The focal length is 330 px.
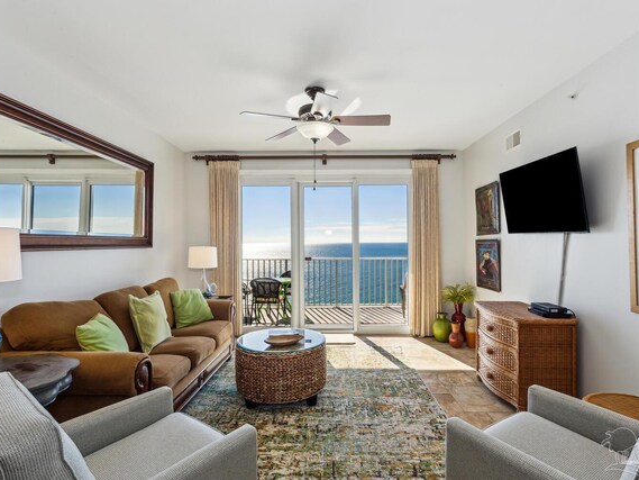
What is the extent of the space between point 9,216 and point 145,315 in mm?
1115

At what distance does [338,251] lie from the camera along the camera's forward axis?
4.83m

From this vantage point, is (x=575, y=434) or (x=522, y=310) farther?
(x=522, y=310)

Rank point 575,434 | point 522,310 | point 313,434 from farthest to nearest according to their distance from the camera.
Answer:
point 522,310, point 313,434, point 575,434

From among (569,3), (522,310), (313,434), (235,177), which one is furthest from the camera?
(235,177)

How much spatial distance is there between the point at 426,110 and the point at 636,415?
276cm

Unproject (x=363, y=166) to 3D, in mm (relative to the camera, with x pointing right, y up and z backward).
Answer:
(621, 1027, -4567)

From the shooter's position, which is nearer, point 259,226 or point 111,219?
point 111,219

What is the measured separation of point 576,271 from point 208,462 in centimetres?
280

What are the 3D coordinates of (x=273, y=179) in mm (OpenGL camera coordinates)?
(-666, 882, -4758)

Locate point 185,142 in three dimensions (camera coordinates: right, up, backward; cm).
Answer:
(-171, 125, -423)

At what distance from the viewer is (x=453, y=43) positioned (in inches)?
83.3

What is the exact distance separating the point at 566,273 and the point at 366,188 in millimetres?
2719

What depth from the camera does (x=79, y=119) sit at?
2.74 meters

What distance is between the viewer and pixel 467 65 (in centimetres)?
239

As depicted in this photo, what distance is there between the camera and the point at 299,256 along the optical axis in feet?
15.5

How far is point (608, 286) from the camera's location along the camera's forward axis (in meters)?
2.21

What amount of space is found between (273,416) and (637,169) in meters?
2.96

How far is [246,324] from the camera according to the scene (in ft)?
15.9

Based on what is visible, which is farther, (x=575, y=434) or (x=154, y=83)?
(x=154, y=83)

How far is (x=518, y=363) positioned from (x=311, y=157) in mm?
3417

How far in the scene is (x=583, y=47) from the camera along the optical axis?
214cm

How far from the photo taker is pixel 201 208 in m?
4.68
